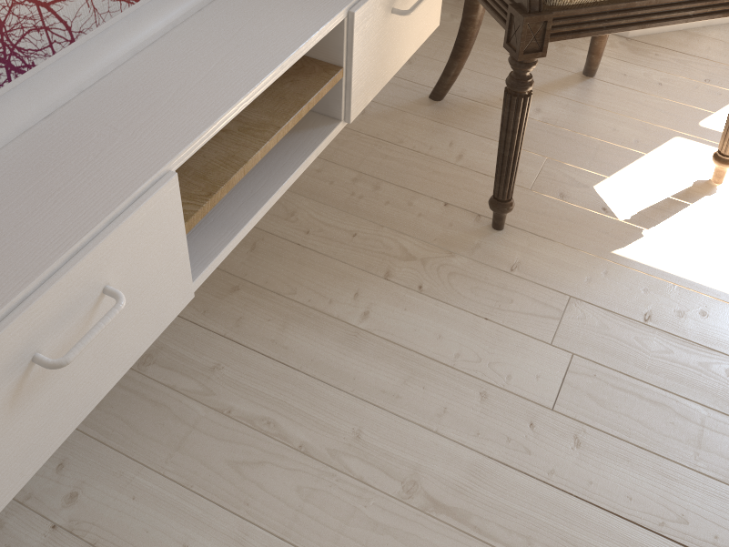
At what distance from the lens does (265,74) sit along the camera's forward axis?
37.2 inches

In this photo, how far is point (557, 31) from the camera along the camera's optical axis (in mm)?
1161

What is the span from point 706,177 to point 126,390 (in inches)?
44.4

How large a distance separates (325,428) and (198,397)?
0.18 m

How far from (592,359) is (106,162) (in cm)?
78

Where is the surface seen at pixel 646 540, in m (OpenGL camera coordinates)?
(0.35, -0.33, -1.05)

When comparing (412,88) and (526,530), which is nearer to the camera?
(526,530)

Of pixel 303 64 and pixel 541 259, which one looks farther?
pixel 541 259

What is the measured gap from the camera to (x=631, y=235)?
143 cm

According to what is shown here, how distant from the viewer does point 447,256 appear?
4.50ft

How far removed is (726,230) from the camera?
144 centimetres

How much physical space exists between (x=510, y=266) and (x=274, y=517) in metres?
0.57

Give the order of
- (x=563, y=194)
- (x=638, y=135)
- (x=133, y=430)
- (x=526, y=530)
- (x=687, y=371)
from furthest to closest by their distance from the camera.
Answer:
1. (x=638, y=135)
2. (x=563, y=194)
3. (x=687, y=371)
4. (x=133, y=430)
5. (x=526, y=530)

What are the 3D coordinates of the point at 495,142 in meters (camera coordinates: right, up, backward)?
(0.26, 0.26, -1.60)

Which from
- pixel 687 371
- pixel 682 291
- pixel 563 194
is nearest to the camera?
pixel 687 371

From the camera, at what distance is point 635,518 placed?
3.50 ft

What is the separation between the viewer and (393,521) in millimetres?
1051

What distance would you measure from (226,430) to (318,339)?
198mm

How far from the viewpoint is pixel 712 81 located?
1.79 meters

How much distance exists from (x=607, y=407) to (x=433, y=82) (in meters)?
0.85

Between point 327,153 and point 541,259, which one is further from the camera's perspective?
point 327,153

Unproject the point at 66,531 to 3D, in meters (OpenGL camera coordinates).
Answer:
(-0.36, -0.31, -1.03)

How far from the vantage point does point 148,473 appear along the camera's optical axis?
1.08 meters
